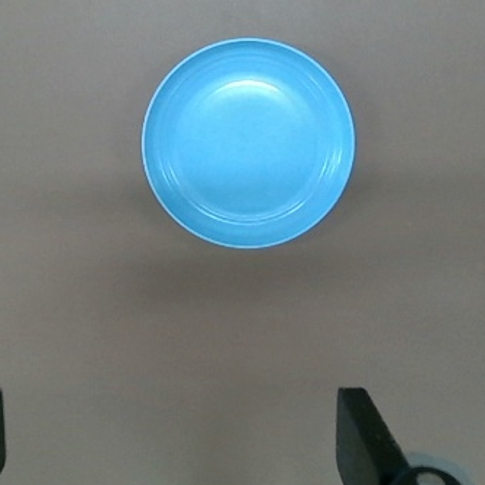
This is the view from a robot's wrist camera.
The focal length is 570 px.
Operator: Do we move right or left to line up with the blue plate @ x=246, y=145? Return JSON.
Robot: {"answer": "right"}
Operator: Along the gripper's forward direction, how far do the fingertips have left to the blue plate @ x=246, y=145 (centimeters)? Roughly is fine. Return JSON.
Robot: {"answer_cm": 39}
